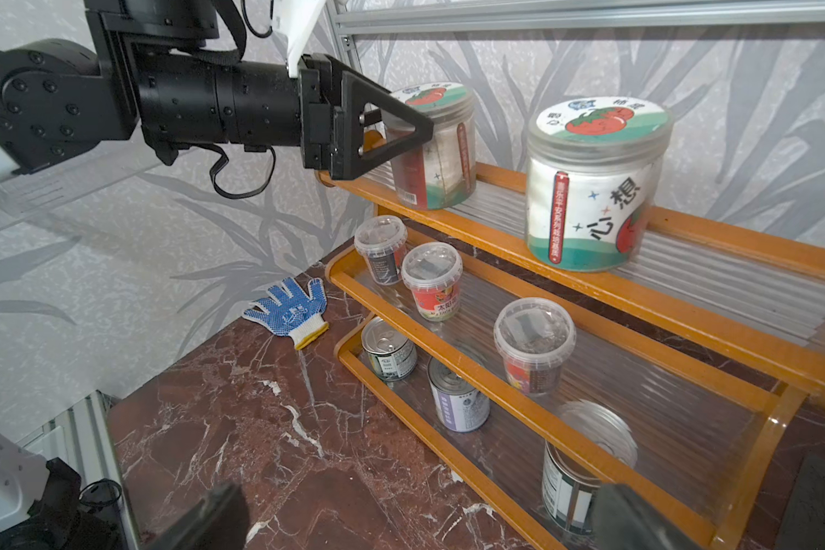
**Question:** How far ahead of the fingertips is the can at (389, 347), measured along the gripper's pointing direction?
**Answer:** Around 377 mm forward.

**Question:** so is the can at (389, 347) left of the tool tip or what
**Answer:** Yep

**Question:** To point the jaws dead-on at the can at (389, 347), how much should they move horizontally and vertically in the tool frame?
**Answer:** Move 47 mm left and 222 mm down.

